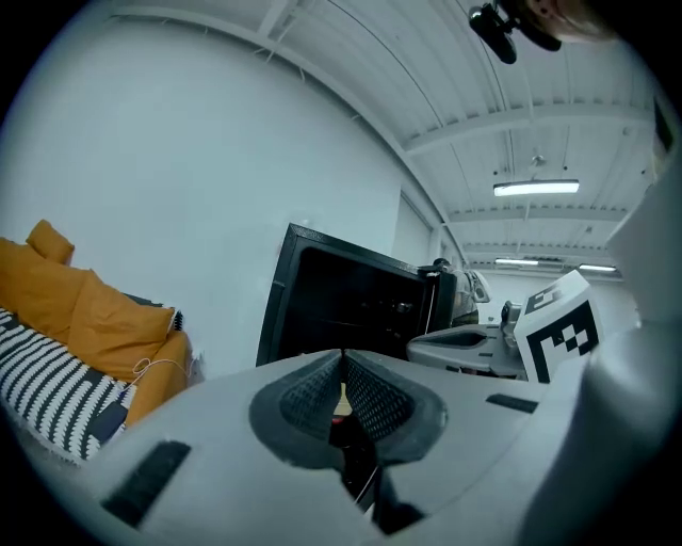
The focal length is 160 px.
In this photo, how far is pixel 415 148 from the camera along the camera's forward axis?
1421 millimetres

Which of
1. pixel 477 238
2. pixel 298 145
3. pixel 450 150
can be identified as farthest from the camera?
pixel 477 238

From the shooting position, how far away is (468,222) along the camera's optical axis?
233.5cm

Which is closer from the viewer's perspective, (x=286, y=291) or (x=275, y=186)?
(x=286, y=291)

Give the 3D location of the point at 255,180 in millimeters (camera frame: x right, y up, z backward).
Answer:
(-486, 531, -792)

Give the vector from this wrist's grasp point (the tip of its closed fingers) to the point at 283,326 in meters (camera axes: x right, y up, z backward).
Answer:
(-0.103, -0.039, -0.151)

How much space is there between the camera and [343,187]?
120.8 cm

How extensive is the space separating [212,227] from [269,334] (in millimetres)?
775

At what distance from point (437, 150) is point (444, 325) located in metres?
2.162

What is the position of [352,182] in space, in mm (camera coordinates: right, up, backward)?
(106, 765, -1260)

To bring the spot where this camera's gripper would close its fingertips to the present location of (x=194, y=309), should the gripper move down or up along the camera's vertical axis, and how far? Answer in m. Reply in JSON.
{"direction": "down", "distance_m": 0.140}

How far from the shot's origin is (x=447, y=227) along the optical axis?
9.316 ft

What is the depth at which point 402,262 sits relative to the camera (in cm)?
33.7

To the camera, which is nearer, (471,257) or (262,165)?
(262,165)

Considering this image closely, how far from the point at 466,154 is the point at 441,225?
4.841 feet

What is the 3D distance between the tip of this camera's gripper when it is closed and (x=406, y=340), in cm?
33.5

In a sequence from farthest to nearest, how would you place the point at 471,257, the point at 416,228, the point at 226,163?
the point at 471,257
the point at 416,228
the point at 226,163

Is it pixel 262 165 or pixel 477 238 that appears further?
pixel 477 238

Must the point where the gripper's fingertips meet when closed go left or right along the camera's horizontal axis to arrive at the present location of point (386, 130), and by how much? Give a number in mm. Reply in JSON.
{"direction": "right", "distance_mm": 473}

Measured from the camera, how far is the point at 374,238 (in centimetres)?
149.3

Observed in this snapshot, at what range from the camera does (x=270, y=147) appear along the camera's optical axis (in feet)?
2.660

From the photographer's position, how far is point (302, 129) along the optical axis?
3.037ft

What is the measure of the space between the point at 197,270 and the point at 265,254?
0.380 metres

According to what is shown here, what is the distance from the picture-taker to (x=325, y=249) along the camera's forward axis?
0.934 feet

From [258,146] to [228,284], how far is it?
83.3 cm

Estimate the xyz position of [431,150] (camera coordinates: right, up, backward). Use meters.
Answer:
(1.099, 1.471, -1.511)

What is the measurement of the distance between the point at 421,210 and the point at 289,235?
2.690 metres
